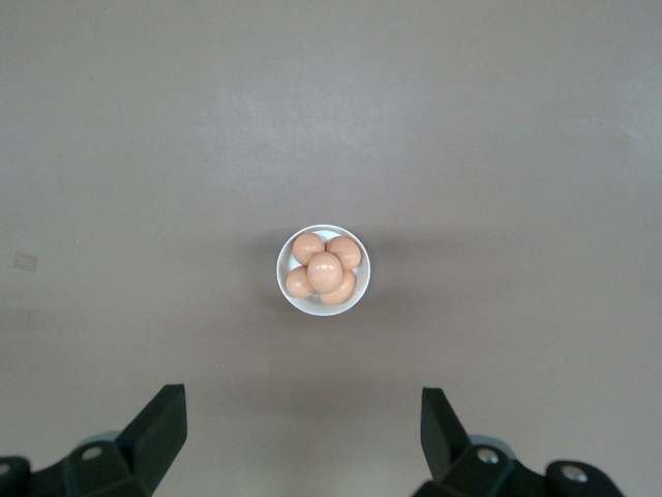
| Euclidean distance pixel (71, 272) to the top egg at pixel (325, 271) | 357mm |
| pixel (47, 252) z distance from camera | 542mm |
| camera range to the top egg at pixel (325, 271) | 488mm |
